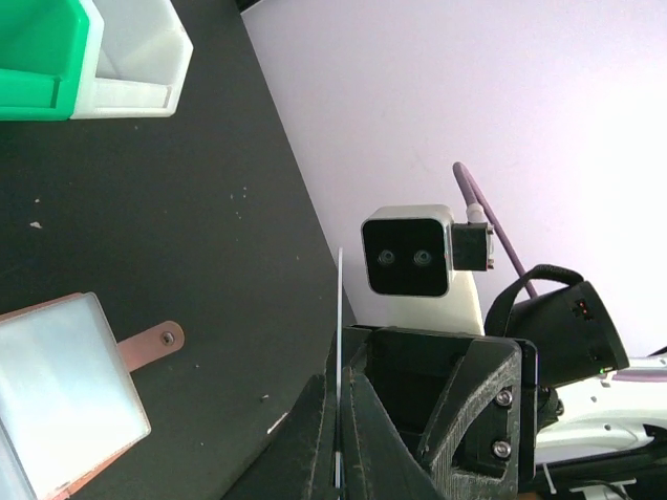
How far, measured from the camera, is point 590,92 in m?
0.636

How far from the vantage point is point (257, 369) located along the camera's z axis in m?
0.419

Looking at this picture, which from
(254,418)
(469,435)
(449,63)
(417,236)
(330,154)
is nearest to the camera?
(469,435)

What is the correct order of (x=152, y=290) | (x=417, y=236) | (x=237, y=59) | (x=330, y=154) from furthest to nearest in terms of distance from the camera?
(x=330, y=154) → (x=237, y=59) → (x=152, y=290) → (x=417, y=236)

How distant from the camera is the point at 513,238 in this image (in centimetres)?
69.1

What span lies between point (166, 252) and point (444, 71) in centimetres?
57.6

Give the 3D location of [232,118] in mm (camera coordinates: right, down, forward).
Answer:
(-138, -178, 562)

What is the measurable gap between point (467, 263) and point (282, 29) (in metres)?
0.755

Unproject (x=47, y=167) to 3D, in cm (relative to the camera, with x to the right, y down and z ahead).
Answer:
(-19.7, -5.7, 28.2)

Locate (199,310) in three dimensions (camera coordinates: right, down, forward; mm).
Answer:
(-121, 55, 372)

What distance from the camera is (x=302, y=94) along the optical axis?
0.790 m

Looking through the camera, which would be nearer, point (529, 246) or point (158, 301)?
point (158, 301)

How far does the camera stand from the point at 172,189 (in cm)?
39.6

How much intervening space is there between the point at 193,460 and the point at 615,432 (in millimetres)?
395

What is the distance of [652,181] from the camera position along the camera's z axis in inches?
24.27

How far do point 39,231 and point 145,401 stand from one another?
0.439ft

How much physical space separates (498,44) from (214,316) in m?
0.628

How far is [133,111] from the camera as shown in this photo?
0.337 m

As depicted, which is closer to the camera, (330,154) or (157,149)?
(157,149)

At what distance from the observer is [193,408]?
0.325 meters

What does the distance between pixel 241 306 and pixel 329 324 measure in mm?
218

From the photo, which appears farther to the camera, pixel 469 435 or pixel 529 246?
pixel 529 246

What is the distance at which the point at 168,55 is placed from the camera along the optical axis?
365mm
